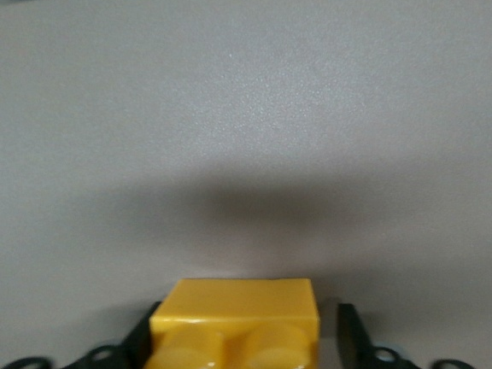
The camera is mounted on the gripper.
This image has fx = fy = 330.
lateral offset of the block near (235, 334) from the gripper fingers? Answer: left by 4 mm
